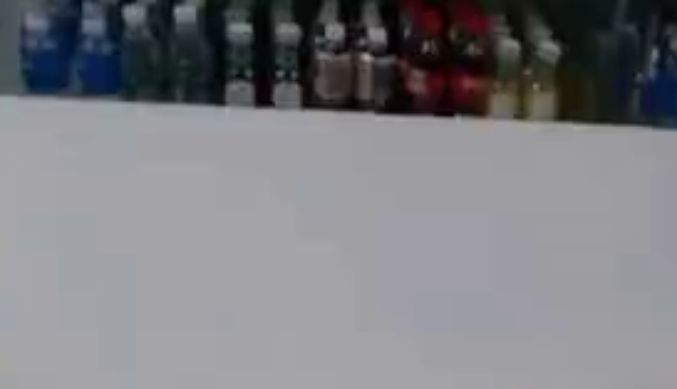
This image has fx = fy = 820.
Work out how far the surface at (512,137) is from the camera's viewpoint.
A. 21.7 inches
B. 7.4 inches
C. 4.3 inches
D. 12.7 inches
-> A
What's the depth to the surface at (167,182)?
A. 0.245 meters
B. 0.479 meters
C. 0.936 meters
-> B
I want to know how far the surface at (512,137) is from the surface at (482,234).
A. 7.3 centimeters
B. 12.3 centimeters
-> B
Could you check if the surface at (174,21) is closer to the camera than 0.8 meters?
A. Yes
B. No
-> B
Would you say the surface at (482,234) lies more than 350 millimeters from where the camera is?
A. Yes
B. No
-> A
